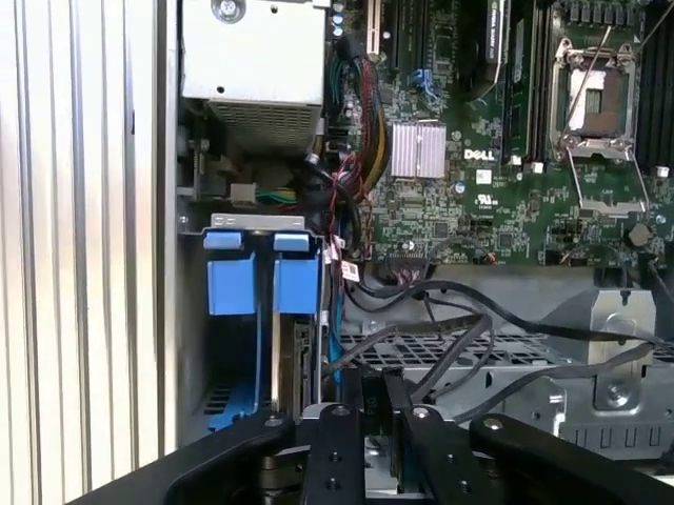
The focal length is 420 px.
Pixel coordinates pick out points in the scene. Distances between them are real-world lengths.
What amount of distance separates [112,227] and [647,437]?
1.416 ft

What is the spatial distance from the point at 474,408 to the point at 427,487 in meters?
0.218

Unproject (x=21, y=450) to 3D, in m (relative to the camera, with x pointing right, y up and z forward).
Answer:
(-0.251, -0.154, 0.329)

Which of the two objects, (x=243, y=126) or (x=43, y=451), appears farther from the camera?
(x=43, y=451)

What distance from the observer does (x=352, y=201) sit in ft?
0.869

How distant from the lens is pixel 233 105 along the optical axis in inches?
7.64

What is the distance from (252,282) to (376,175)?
12.4 cm

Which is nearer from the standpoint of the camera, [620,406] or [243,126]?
[243,126]

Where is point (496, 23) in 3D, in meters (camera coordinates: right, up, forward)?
(0.106, 0.155, 0.273)

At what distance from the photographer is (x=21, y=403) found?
328 millimetres

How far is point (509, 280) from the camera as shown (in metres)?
0.376

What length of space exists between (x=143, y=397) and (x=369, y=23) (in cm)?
35.0

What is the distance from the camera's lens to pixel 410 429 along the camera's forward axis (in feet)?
0.321

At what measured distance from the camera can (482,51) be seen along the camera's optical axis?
10.98 inches

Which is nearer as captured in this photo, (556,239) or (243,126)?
(243,126)

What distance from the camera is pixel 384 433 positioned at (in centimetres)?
12.3

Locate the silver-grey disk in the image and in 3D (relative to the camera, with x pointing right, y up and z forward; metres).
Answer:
(296, 287), at (-0.019, -0.014, 0.203)

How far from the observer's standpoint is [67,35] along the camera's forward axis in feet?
1.054
